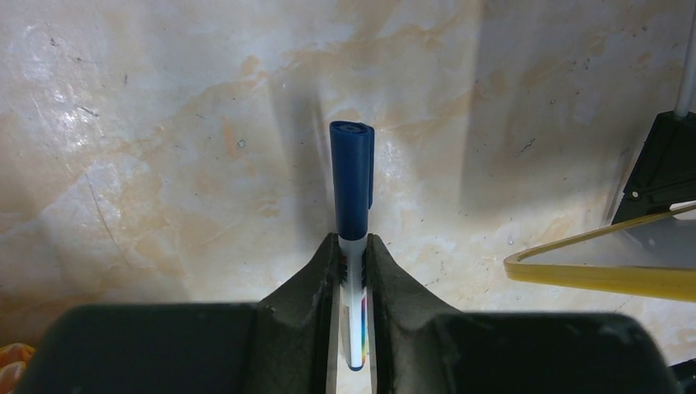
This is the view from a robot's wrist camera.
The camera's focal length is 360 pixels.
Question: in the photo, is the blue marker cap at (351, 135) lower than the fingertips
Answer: No.

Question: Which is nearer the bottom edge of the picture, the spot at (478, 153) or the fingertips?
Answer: The fingertips.

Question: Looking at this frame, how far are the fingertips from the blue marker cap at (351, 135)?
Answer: 6.3cm.

